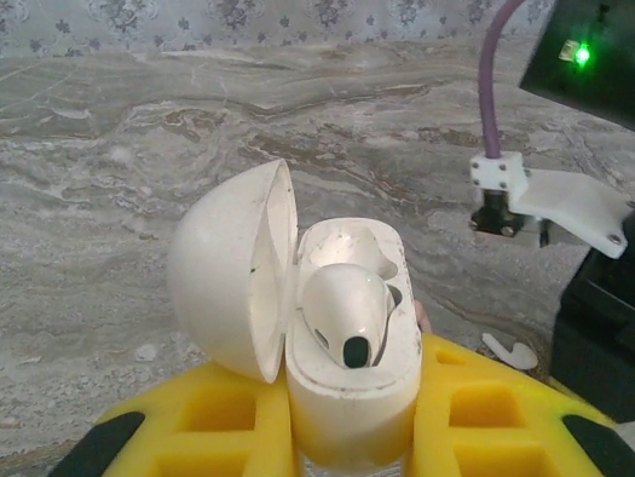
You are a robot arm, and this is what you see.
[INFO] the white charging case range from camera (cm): 6.2
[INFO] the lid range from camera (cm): 6.3
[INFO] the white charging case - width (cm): 4.5
